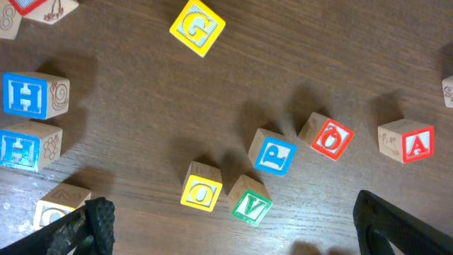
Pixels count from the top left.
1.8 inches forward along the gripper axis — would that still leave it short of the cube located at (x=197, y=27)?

yes

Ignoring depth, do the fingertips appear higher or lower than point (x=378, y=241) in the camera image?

higher

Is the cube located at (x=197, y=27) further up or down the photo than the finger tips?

up

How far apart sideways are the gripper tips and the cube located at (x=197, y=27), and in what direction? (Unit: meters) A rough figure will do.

0.02 meters to the left

